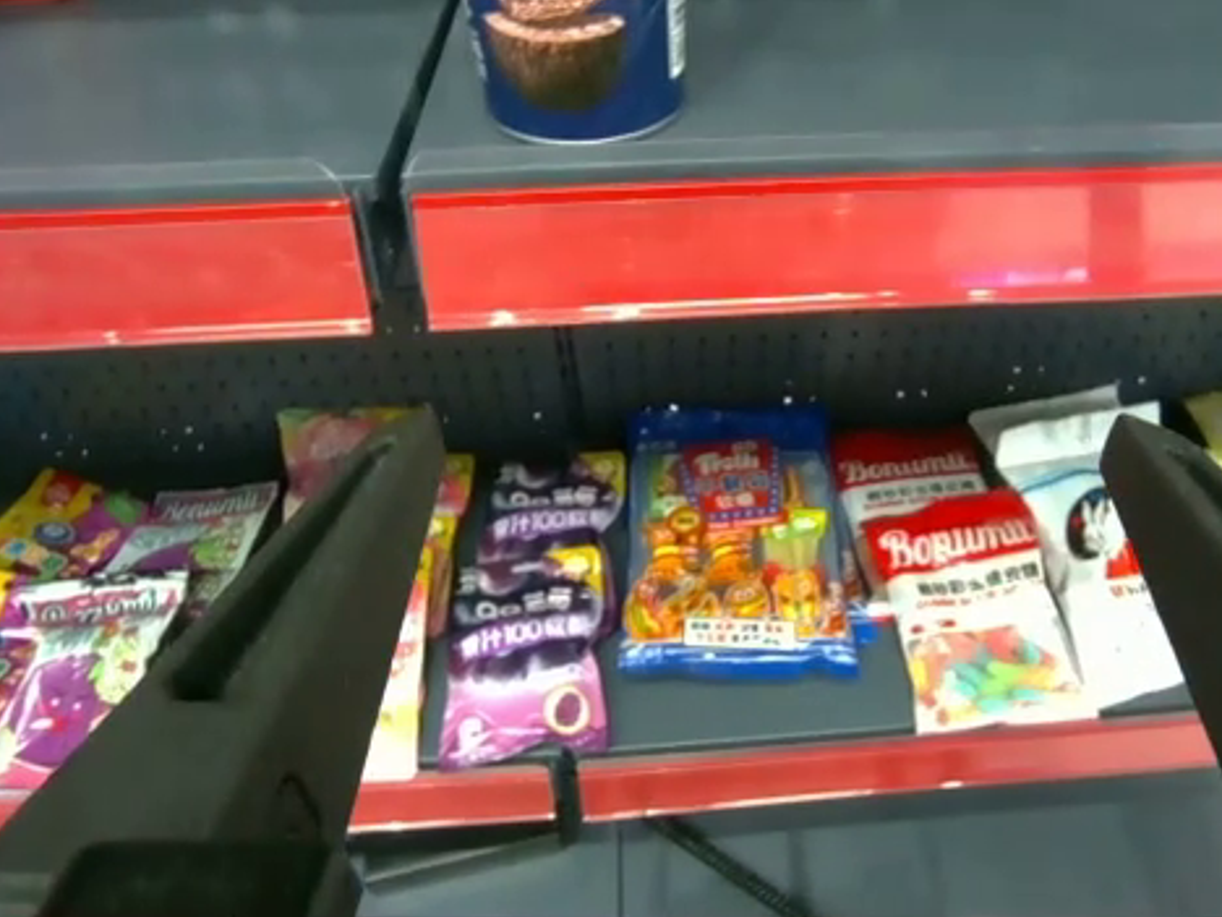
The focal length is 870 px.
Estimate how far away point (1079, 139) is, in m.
0.260
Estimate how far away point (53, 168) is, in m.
0.253
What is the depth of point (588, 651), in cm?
58.5
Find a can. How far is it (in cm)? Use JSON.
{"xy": [578, 50], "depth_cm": 24.4}
